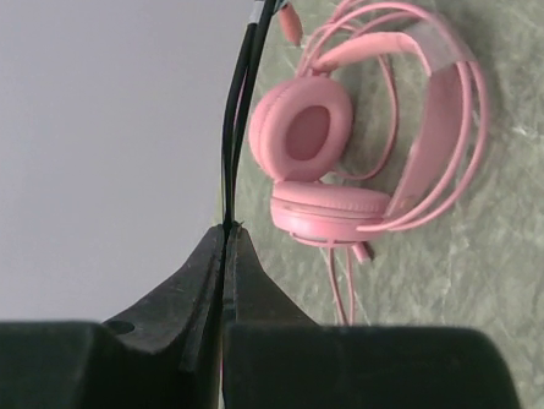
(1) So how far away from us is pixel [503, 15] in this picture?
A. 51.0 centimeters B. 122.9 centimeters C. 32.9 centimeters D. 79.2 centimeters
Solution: C
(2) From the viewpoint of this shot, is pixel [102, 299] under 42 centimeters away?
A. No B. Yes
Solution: A
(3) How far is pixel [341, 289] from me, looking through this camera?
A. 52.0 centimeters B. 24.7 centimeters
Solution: A
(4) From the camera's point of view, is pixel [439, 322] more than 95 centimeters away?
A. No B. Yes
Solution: A
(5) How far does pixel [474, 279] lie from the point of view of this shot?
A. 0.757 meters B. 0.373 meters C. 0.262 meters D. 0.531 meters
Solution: B
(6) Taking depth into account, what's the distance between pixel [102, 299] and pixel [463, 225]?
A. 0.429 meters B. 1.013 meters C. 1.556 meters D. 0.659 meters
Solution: D
